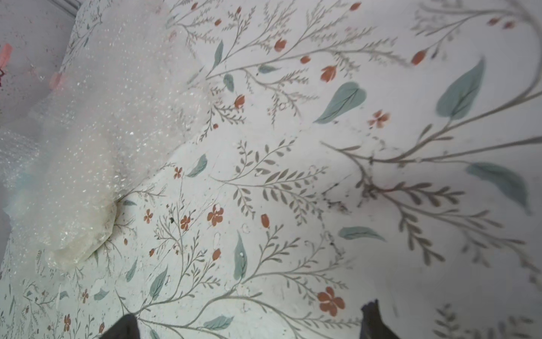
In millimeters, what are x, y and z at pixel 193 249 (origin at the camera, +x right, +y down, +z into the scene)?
(-67, 64, 207)

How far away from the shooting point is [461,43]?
0.149 meters

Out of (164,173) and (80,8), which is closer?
(164,173)

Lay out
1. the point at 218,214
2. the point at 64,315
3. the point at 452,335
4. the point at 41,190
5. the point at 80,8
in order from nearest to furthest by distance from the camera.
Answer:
1. the point at 452,335
2. the point at 218,214
3. the point at 64,315
4. the point at 41,190
5. the point at 80,8

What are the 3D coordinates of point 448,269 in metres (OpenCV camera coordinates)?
(0.082, 0.044, 0.122)

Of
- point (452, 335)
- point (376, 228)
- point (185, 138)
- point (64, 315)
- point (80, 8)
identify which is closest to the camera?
point (452, 335)

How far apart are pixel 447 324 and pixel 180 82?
28.9 cm

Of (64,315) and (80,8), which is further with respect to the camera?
(80,8)

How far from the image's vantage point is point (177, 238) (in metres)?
0.220

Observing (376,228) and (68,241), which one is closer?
(376,228)

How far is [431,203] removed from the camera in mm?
134

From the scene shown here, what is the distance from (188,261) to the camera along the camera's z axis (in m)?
0.205

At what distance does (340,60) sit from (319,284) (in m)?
0.139

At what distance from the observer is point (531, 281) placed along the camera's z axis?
0.357 feet

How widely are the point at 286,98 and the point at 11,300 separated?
562mm

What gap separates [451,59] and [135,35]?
40.1 centimetres

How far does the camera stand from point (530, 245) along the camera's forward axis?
112mm

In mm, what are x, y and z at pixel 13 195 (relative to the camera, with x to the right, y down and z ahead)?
(-448, 42, 398)

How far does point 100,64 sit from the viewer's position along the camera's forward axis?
0.423 metres

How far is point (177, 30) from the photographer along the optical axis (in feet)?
1.034

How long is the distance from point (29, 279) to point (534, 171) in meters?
0.587

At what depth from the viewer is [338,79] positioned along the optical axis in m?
0.181
